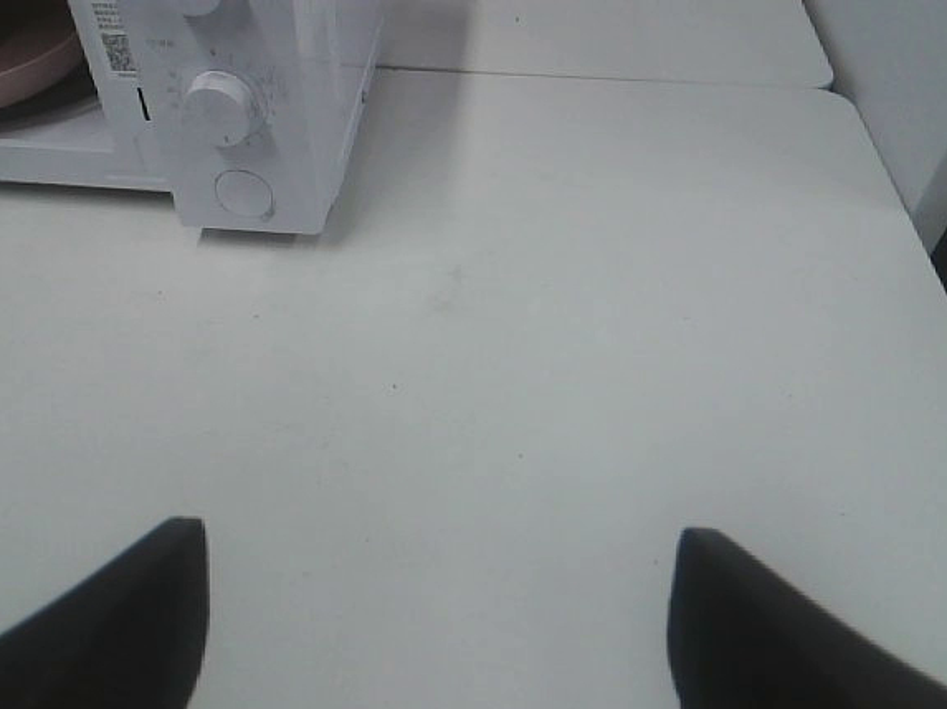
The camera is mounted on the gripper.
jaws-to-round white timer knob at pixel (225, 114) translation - 113 mm to the left, 40 mm up, 369 mm forward.
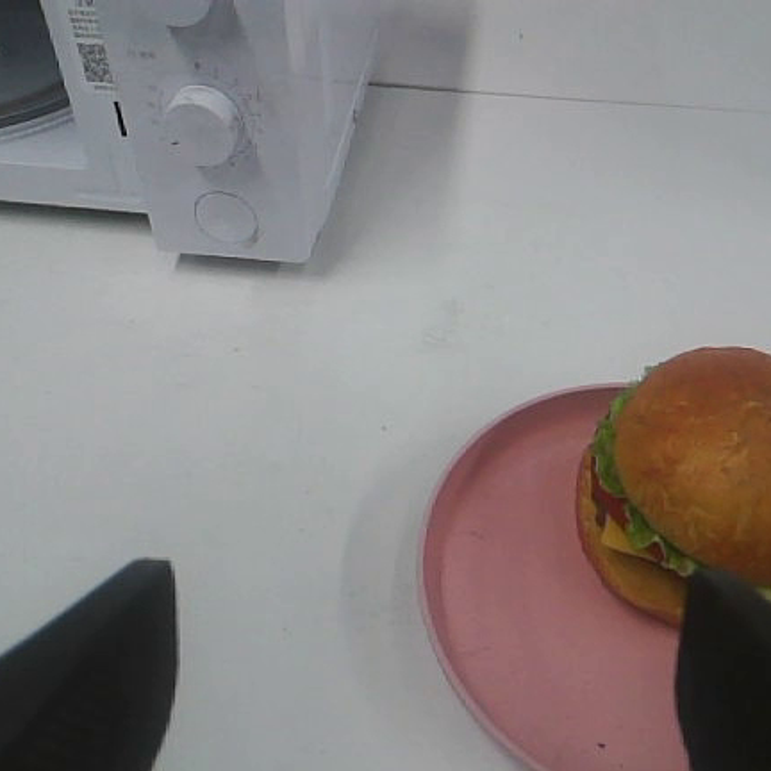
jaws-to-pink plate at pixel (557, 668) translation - 54 mm to the right, 164 mm down, 203 mm forward.
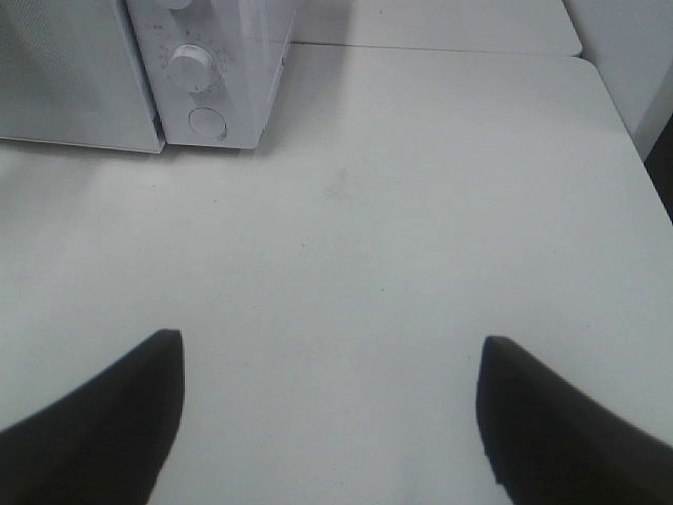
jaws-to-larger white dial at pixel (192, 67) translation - 114 mm to the left, 44 mm up, 368 mm forward.
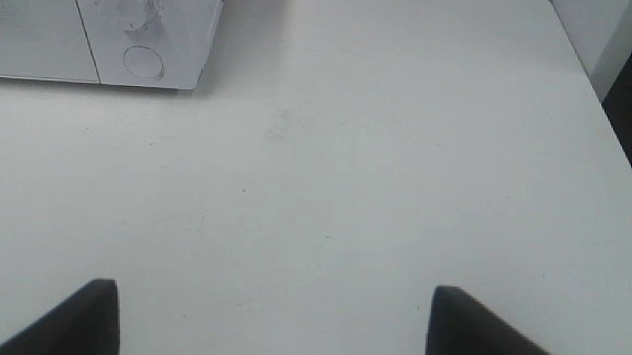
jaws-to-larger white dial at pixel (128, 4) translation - 113 mm to the left, 44 mm up, 367 mm forward.
